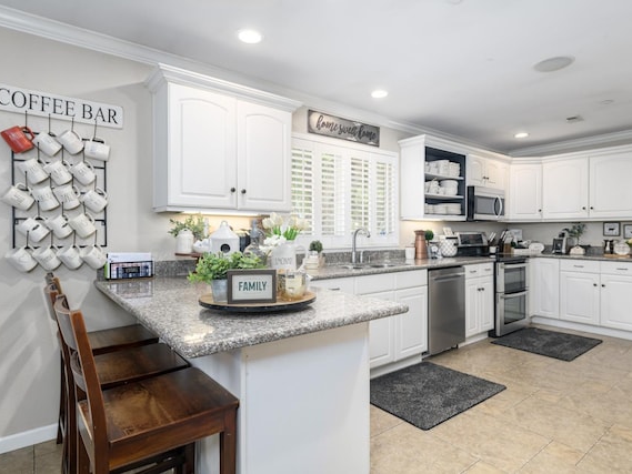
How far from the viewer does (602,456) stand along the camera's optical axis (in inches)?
81.1

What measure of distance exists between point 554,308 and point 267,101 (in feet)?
14.4

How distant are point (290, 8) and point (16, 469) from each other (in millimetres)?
2994

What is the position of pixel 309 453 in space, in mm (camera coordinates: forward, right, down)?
(1470, -25, 839)

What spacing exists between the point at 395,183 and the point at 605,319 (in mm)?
2944

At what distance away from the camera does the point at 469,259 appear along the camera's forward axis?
433 cm

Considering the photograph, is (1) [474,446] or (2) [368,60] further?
(2) [368,60]

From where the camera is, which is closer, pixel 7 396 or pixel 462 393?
pixel 7 396

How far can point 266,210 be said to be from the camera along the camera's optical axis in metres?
3.00

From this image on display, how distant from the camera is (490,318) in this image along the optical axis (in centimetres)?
432

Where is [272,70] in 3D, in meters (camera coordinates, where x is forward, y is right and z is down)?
(3.09, -0.35, -1.35)

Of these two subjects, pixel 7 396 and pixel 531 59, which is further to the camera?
pixel 531 59

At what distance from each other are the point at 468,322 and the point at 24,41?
4331 millimetres

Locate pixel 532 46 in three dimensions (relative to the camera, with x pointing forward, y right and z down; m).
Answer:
(2.61, 1.52, -1.34)

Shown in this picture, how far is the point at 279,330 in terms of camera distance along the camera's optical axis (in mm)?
1244

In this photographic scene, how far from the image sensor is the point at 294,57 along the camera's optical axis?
2842 mm

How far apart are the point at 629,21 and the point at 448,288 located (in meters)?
2.45

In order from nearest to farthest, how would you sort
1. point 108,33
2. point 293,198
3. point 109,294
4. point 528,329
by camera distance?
1. point 109,294
2. point 108,33
3. point 293,198
4. point 528,329

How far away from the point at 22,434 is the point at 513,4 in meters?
3.84

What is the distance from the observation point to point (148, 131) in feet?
9.07

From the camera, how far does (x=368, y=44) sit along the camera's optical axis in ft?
8.69

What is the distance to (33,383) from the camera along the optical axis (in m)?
2.37

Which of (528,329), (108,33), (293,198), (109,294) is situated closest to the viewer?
(109,294)
